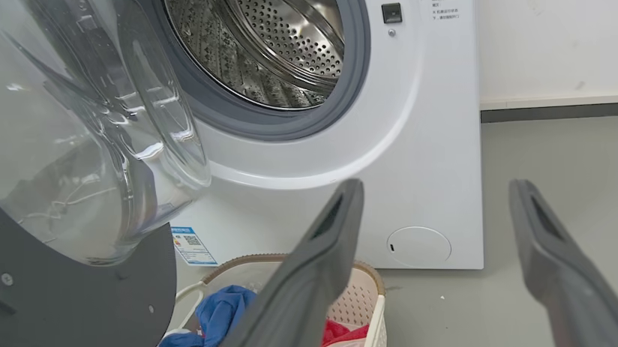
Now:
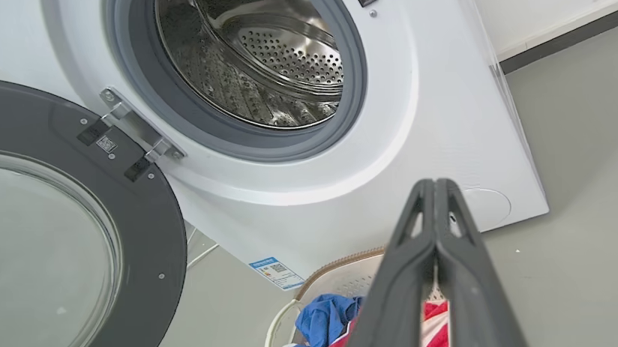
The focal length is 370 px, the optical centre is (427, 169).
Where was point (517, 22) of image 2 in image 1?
[506, 81]
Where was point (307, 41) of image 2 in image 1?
[305, 23]
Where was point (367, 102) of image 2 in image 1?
[354, 107]
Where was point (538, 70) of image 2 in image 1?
[510, 130]
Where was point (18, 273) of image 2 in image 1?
out of view
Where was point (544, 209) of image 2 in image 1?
[480, 265]
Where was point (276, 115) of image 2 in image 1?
[246, 83]
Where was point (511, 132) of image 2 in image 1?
[477, 185]
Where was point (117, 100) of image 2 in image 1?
[86, 10]
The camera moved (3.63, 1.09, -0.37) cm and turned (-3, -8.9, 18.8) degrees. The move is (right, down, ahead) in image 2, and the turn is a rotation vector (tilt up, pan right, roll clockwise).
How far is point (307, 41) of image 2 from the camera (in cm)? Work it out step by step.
In image 1: (305, 23)
Lens distortion: small
Without the rotation = (305, 23) rotated by (3, 8.9, -18.8) degrees = (322, 45)
Disparity in x = 322 − 307 = 15 px
Pixels from centre = 322 − 427 = -105 px
Depth = (focal length × move right − pixels from centre × move ahead) / disparity = (370 × 3.63 − (-105) × (-0.37)) / 15 = (1343.1 − 38.85) / 15 = 1304.25 / 15 = 87.0 cm
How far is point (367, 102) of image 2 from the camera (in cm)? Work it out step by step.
In image 1: (354, 107)
Lens distortion: small
Without the rotation = (354, 107) rotated by (3, 8.9, -18.8) degrees = (392, 106)
Disparity in x = 392 − 367 = 25 px
Pixels from centre = 392 − 427 = -35 px
Depth = (focal length × move right − pixels from centre × move ahead) / disparity = (370 × 3.63 − (-35) × (-0.37)) / 25 = (1343.1 − 12.95) / 25 = 1330.15 / 25 = 53.2 cm
